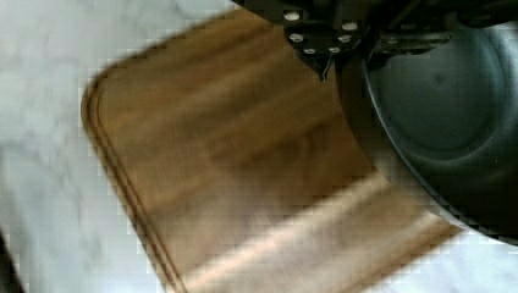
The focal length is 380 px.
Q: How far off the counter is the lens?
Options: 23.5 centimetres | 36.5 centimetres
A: 36.5 centimetres
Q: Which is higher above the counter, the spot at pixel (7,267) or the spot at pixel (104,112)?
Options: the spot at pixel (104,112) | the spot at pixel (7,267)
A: the spot at pixel (7,267)
